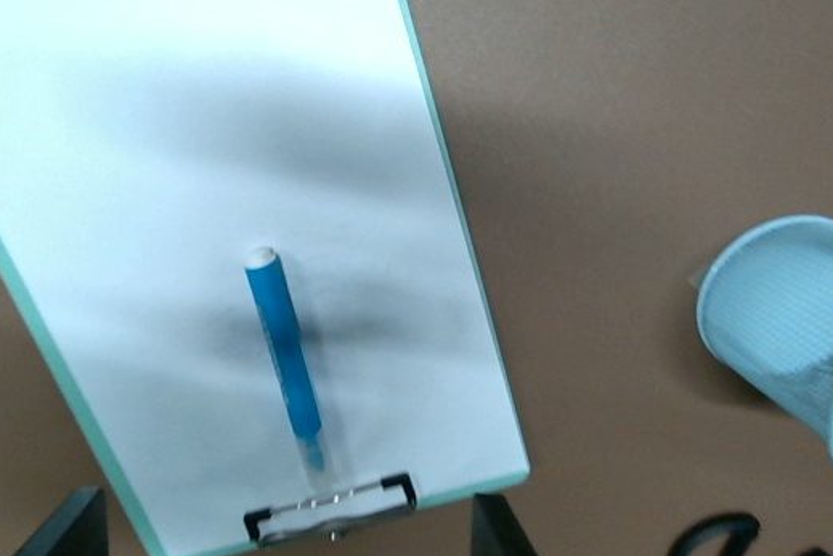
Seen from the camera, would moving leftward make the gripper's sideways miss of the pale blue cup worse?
yes
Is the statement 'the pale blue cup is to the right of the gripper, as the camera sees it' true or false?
true
